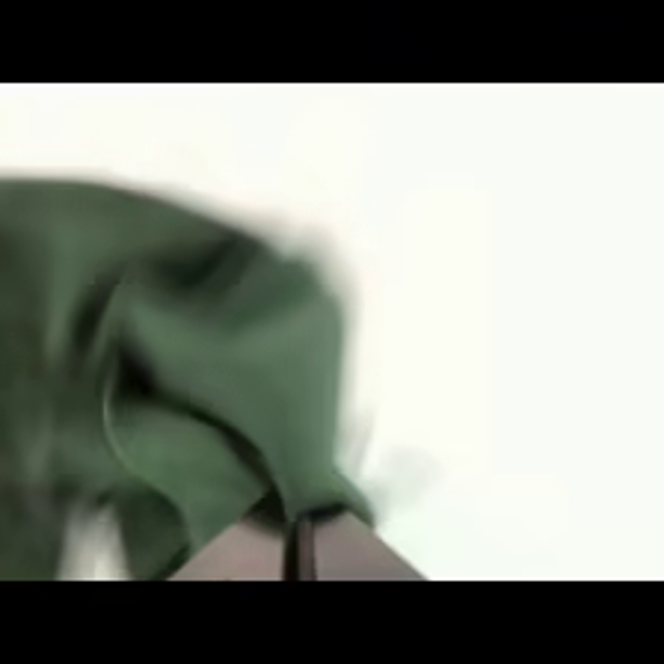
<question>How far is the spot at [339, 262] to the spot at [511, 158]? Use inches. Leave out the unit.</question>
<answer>3.4</answer>
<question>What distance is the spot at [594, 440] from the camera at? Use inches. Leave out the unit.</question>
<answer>10.7</answer>
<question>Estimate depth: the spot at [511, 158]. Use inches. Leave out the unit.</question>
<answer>10.9</answer>
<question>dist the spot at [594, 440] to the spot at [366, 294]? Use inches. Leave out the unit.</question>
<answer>4.5</answer>
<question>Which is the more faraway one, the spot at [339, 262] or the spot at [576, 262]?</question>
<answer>spot at [339, 262]</answer>
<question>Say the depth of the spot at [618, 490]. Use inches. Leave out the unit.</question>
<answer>10.6</answer>
